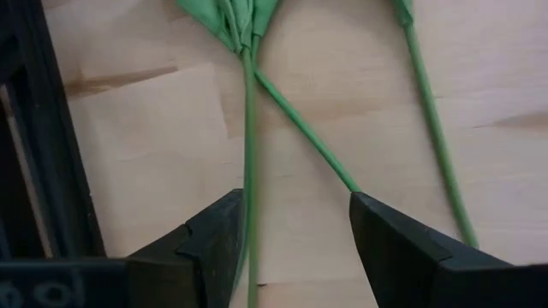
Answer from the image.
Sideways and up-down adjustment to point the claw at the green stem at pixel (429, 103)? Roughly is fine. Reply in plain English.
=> 62 millimetres right and 34 millimetres up to line up with the green stem at pixel (429, 103).
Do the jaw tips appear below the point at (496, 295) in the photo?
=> No.
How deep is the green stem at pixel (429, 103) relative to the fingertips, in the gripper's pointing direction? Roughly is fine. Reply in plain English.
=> 35 millimetres or so.
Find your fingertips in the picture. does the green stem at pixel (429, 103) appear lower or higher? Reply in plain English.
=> In the picture, the green stem at pixel (429, 103) appears higher than the fingertips.
